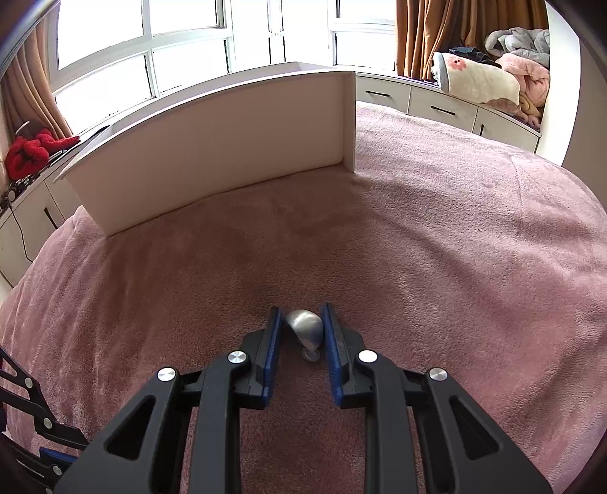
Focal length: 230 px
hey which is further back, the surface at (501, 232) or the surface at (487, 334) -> Given the surface at (501, 232) and the surface at (487, 334), the farther one from the lens is the surface at (501, 232).
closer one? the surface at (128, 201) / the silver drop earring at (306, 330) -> Looking at the surface at (128, 201) and the silver drop earring at (306, 330), the camera sits closer to the silver drop earring at (306, 330).
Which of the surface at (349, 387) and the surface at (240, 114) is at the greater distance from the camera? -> Ranking the surface at (349, 387) and the surface at (240, 114) by depth, the farther comes out as the surface at (240, 114).
